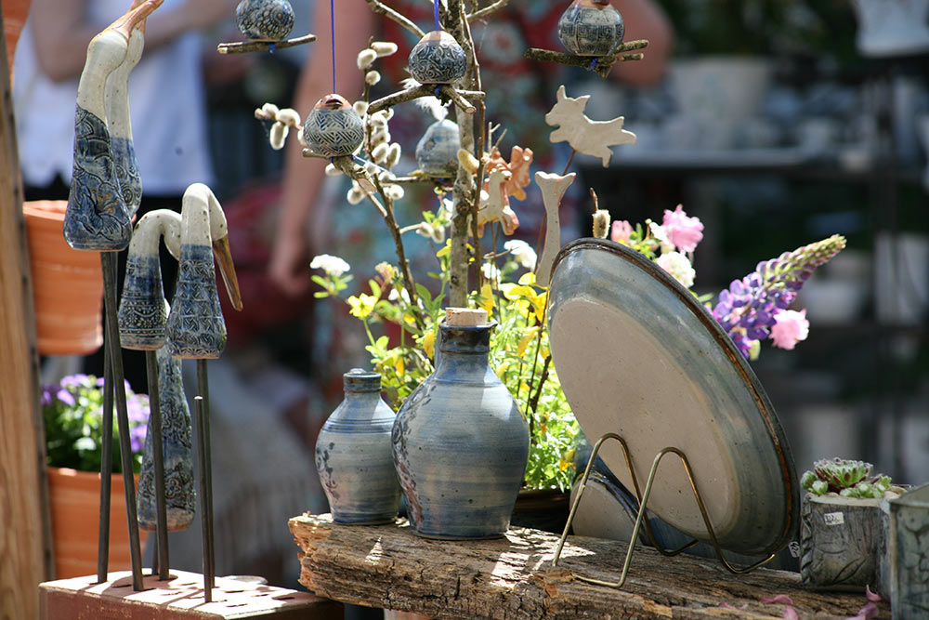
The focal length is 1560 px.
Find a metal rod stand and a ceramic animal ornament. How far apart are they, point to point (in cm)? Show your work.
Metal rod stand: pixel (120, 411), depth ~ 127.0 cm
Ceramic animal ornament: pixel (124, 123), depth ~ 124.2 cm
Gap in the image plane ~ 23.1 cm
Depth gap = 127.0 - 124.2 = 2.8 cm
Straight-line distance = sqrt(gap in the image plane**2 + depth gap**2) = sqrt(23.1**2 + 2.8**2) = 23.3 cm
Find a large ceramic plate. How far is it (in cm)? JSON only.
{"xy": [671, 395], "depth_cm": 111.3}
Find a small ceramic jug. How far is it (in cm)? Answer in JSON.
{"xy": [462, 440], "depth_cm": 118.4}
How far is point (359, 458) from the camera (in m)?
1.273
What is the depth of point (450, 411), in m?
1.192
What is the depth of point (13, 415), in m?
1.548
